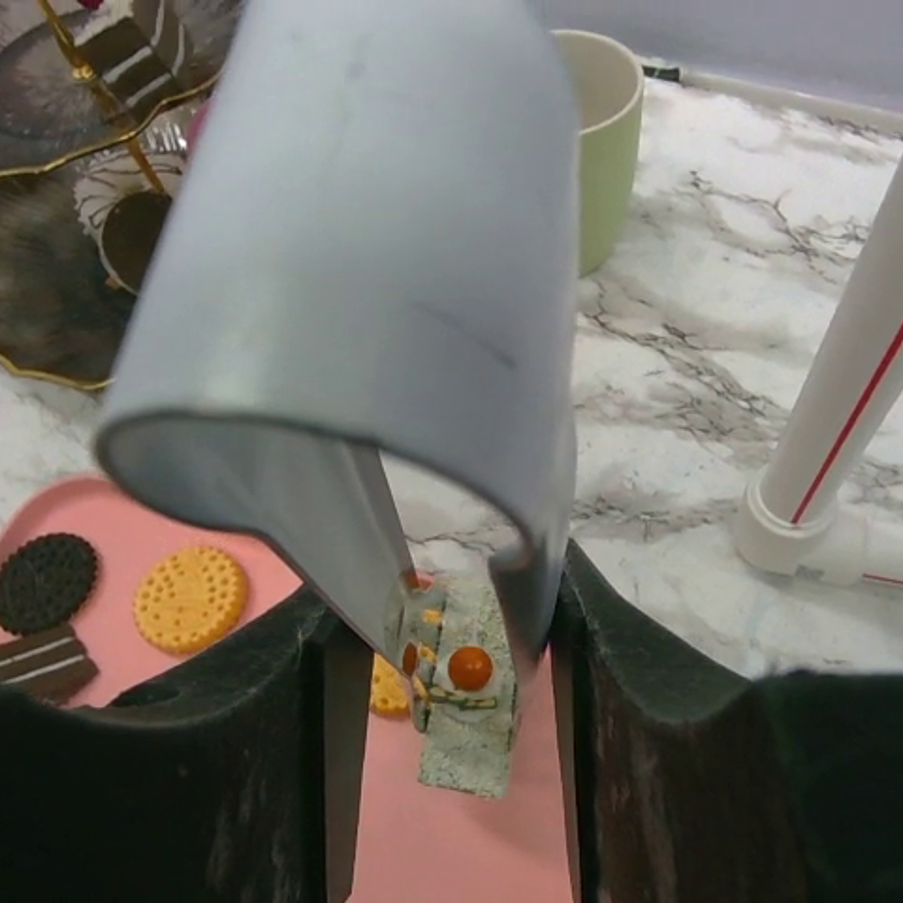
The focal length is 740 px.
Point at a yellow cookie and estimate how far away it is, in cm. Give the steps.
Position in the image: (190, 597)
Edge pixels: (149, 641), (232, 558)
Size in the image = √((232 − 149)² + (641 − 558)²) = 117 px
Actual size ≈ 4.8 cm
Depth = focal length × actual size / size in the image = 740 × 4.8 / 117 = 30.4 cm
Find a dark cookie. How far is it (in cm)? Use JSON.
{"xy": [46, 582], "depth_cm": 33.6}
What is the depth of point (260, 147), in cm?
6.7
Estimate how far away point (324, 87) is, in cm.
7.1
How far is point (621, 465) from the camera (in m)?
0.35
